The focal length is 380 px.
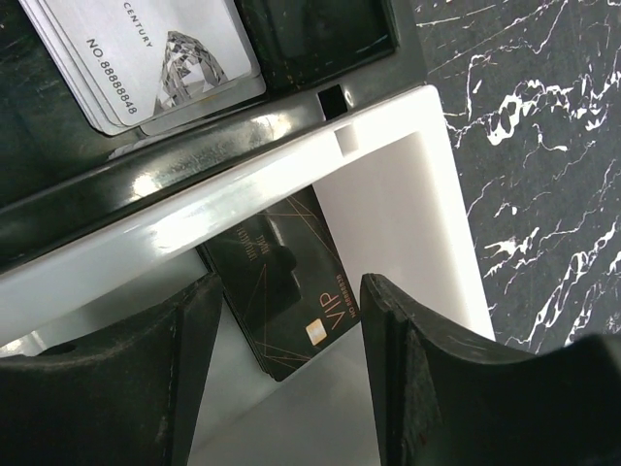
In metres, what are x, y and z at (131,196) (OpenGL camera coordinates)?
(-0.034, 0.007, -0.071)

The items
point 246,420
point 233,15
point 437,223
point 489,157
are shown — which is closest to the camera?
point 437,223

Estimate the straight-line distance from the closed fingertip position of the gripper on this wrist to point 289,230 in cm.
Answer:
2.7

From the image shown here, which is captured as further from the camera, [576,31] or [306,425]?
[576,31]

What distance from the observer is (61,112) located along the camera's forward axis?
0.411 feet

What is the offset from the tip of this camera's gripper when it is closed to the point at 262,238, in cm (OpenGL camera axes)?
(-1.2, 1.6, -1.2)

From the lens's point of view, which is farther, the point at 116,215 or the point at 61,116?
the point at 61,116

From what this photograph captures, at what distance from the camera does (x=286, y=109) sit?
85 millimetres

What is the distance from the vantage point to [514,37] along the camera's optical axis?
247 mm

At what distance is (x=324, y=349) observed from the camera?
18.5 centimetres

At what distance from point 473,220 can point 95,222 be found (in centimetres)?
22.8

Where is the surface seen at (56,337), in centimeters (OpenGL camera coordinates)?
(-8.9, -3.5, -13.2)

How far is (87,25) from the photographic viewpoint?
0.119 metres

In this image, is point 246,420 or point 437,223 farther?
point 246,420

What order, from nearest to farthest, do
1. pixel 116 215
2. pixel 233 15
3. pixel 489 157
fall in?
pixel 116 215
pixel 233 15
pixel 489 157

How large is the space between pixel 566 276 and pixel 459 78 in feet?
0.655

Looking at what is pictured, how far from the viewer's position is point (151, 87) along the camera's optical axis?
5.14 inches

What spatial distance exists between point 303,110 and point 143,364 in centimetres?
6.5

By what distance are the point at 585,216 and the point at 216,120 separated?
35.0cm

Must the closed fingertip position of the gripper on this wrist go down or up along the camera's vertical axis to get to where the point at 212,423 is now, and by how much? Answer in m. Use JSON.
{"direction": "down", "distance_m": 0.066}

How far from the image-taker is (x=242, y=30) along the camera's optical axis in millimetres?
144

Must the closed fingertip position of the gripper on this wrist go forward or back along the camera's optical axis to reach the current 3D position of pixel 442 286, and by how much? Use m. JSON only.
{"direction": "back", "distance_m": 0.020}

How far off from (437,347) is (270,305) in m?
0.103

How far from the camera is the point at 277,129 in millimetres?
84

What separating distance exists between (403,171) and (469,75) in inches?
5.97

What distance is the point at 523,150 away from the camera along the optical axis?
265 mm

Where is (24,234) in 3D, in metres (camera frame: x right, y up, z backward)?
(-0.048, 0.000, -0.063)
